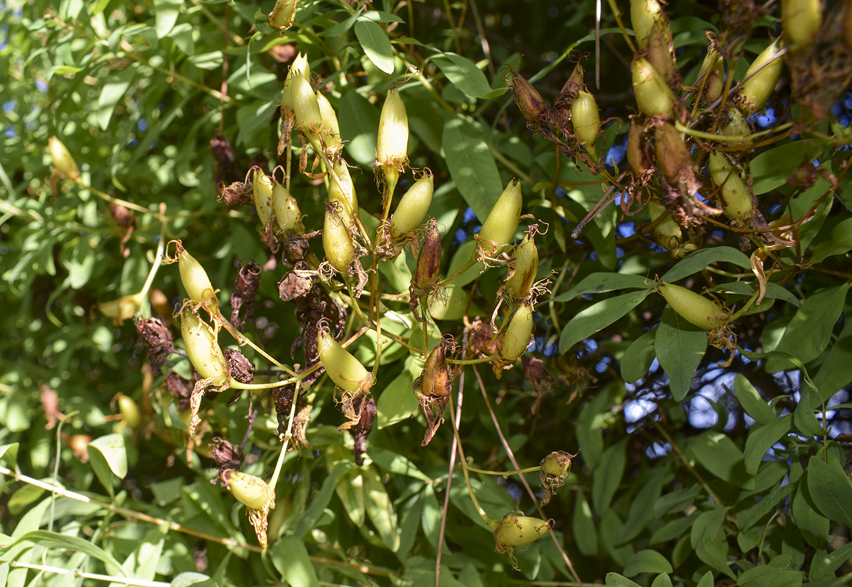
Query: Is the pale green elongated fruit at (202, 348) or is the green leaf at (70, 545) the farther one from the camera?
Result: The green leaf.
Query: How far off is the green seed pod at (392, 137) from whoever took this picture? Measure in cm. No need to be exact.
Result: 13 cm.
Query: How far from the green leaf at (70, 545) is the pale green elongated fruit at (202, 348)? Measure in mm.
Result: 69 mm.
